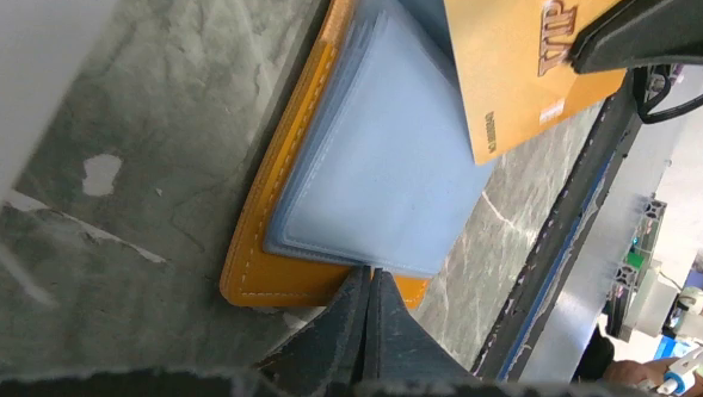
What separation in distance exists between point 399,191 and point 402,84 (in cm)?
3.0

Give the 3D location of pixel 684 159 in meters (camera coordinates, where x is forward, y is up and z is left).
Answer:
(1.473, 0.120, -1.007)

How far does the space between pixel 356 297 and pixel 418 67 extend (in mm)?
57

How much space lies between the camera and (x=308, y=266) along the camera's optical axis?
0.406ft

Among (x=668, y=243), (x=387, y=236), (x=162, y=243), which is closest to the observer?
(x=162, y=243)

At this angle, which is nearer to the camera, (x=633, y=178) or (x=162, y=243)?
(x=162, y=243)

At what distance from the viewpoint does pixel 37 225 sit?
0.081m

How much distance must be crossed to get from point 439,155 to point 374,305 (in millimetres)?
57

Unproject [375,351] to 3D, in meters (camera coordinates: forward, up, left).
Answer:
(0.085, -0.026, -0.004)

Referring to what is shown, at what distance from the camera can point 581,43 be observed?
0.127 metres

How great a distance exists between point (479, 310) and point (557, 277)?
134 mm

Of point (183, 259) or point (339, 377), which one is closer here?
point (339, 377)

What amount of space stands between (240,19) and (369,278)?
2.71 inches

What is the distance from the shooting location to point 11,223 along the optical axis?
0.257 ft

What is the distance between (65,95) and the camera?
79 millimetres

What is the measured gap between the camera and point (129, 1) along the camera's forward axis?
0.266 ft

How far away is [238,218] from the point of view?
0.112 meters

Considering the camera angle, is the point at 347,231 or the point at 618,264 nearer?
the point at 347,231

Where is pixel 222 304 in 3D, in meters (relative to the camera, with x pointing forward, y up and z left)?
(0.117, -0.024, 0.029)

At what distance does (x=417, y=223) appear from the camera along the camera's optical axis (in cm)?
15.4

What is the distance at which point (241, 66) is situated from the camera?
0.330 feet

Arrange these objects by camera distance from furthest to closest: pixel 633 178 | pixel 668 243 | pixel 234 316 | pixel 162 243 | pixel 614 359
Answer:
1. pixel 668 243
2. pixel 614 359
3. pixel 633 178
4. pixel 234 316
5. pixel 162 243

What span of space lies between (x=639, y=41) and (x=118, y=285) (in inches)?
5.25
